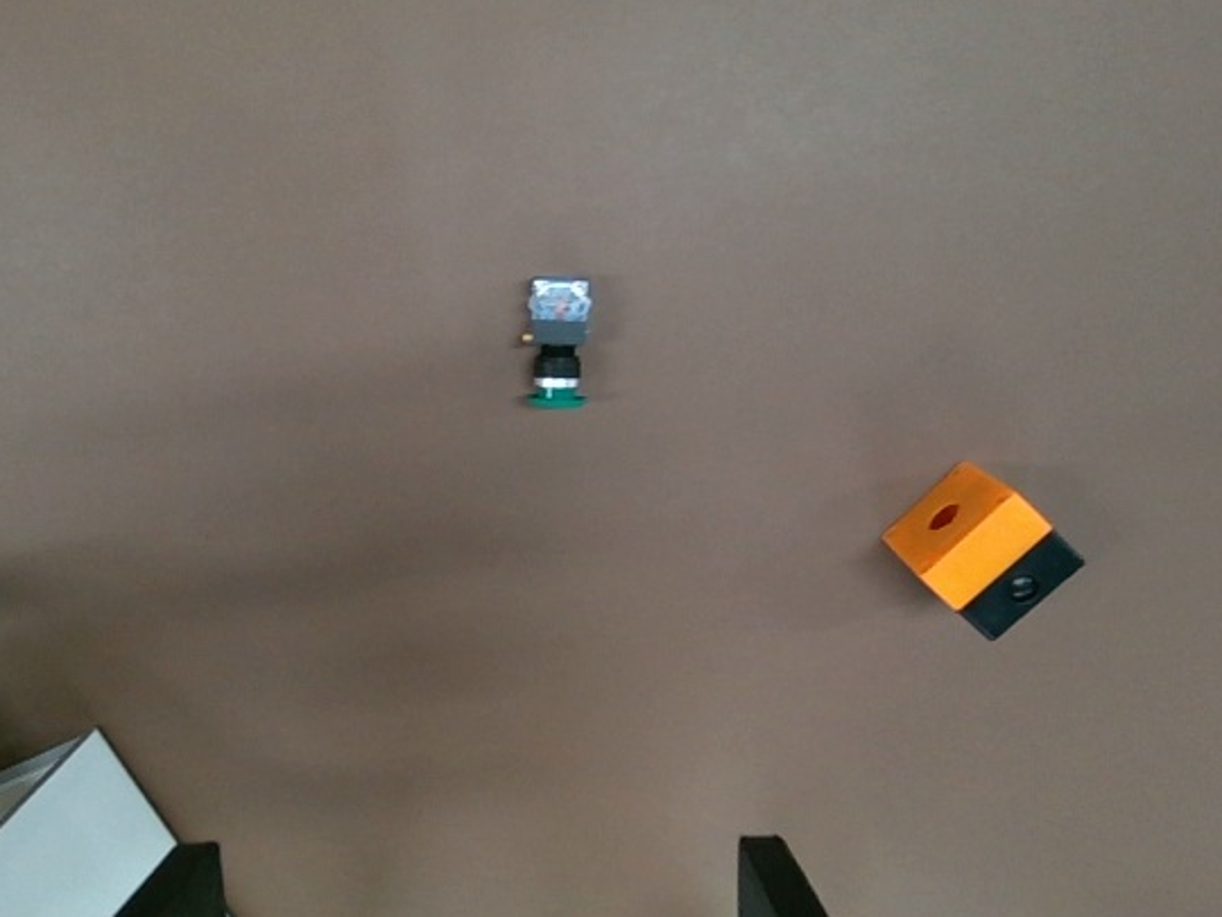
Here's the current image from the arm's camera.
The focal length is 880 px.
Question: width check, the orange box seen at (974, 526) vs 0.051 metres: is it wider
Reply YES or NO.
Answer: YES

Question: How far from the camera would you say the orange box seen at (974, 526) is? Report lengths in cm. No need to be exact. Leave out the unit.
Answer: 50

